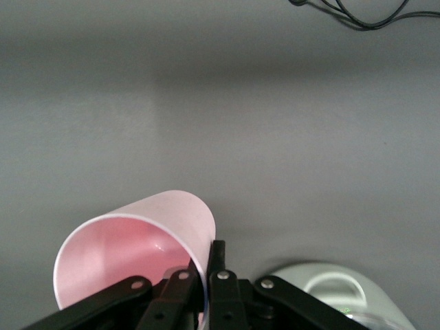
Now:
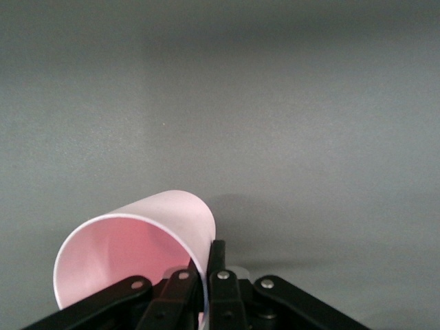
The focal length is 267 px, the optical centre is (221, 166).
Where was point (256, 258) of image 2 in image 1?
[221, 213]
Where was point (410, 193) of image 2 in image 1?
[316, 177]
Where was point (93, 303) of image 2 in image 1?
on the gripper
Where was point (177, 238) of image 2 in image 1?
moved
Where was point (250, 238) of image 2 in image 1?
[218, 201]
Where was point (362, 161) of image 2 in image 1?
[288, 157]
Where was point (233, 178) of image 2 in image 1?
[208, 165]
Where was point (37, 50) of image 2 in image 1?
[86, 79]
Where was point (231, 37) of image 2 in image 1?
[209, 76]
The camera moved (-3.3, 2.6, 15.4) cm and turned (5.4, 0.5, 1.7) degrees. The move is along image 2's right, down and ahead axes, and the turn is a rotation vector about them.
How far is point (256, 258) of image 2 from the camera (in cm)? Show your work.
Same point in image 1: (221, 213)
Lens distortion: small
Without the rotation = (221, 213) rotated by (-5.4, -0.5, -1.7) degrees = (220, 239)
Shift in x = 220 - 256 = -36 px
Pixels from centre = 220 - 221 = -1 px
Depth = (focal length * move right - pixels from centre * move ahead) / shift = (267 * (-3.3) - (-1) * 15.4) / (-36) = (-881.1 - (-15.4)) / (-36) = -865.7 / (-36) = 24.0 cm
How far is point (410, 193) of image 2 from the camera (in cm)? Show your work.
Same point in image 1: (316, 177)
Lens distortion: small
Without the rotation = (316, 177) rotated by (-5.4, -0.5, -1.7) degrees = (315, 199)
Shift in x = 315 - 410 = -95 px
Pixels from centre = 315 - 221 = 94 px
Depth = (focal length * move right - pixels from centre * move ahead) / shift = (267 * (-3.3) - 94 * 15.4) / (-95) = (-881.1 - 1447.6) / (-95) = -2328.7 / (-95) = 24.5 cm
